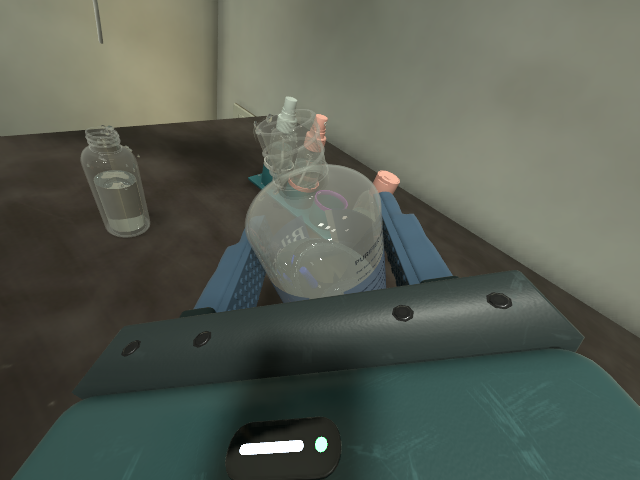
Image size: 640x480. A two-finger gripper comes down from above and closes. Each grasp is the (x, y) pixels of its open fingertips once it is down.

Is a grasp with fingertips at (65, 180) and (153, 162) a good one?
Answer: Yes

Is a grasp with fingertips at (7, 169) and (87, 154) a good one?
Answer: No

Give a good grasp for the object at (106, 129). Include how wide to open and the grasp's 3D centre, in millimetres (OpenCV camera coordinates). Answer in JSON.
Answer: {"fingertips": [[63, 170], [151, 165]], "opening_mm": 55, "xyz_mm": [-164, -57, 198]}

